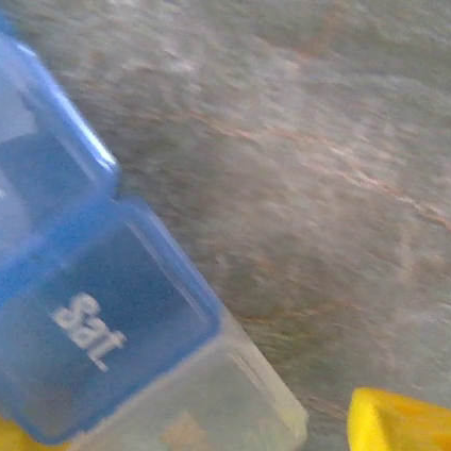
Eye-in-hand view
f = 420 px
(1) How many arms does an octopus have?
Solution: An octopus has eight arms.
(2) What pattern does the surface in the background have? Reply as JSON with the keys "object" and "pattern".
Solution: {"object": "background surface", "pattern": "marbled with thin veins"}
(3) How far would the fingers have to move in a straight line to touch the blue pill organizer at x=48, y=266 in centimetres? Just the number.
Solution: 5.1
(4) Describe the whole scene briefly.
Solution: A plastic pill organizer with see-through blue lids and a section without blue at its lower end fills the left side of a slightly blurry photo. It is over a greyish, stone-like surface, and parts of the yellow gripper show at the bottom.
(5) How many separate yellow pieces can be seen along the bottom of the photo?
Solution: There are two yellow pieces along the bottom.
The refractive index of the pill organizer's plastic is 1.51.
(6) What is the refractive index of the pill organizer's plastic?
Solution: The refractive index of the pill organizer's plastic is 1.51.
